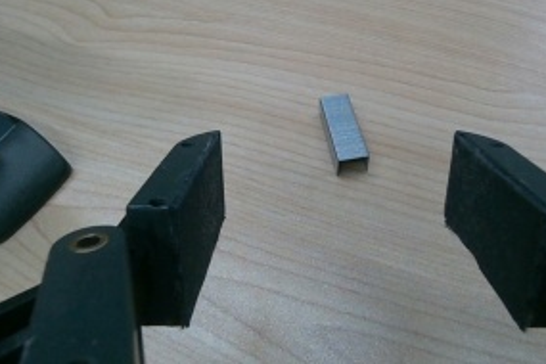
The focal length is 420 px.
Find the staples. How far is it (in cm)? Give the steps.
Pixel: (341, 133)
Edge pixels: (326, 138), (359, 128)
Span in pixels = √((359 - 326)² + (138 - 128)²) = 34 px
Real span ≈ 1.4 cm
Depth = focal length × real span / span in pixels = 420 × 1.4 / 34 = 17.3 cm
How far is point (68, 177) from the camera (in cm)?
16.7
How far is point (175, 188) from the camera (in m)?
0.07
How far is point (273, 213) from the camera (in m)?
0.15
